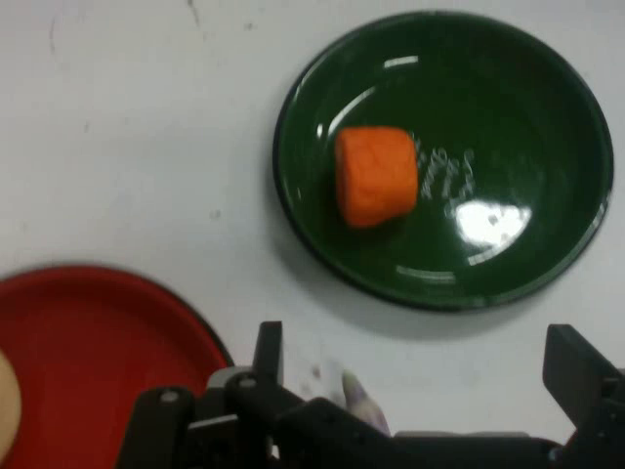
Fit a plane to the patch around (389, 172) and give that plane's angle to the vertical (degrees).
approx. 71°
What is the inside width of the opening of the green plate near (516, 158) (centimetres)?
approx. 21.5 cm
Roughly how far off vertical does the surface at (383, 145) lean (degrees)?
approx. 75°
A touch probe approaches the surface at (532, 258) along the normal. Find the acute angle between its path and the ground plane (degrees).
approx. 48°
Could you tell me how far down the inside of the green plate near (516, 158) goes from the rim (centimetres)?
approx. 2.6 cm
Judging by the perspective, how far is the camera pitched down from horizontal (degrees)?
approx. 69°
